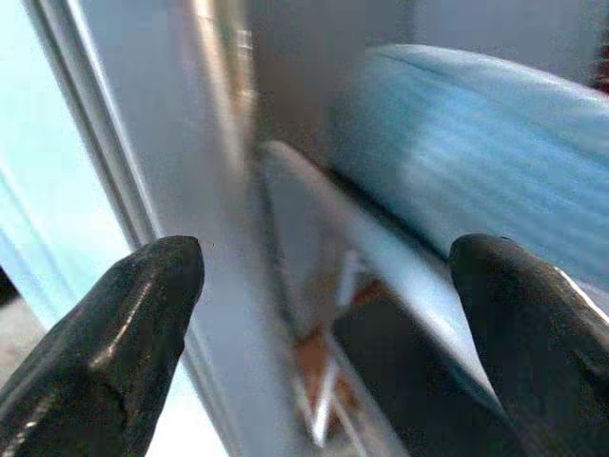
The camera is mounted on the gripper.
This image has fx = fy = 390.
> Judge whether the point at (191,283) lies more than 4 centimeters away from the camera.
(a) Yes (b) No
a
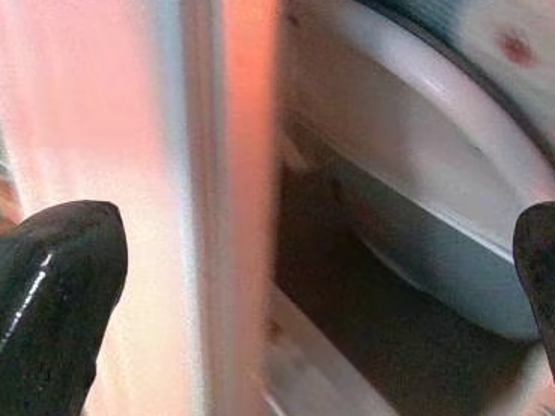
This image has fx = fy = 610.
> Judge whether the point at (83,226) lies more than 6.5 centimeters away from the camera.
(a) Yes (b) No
a
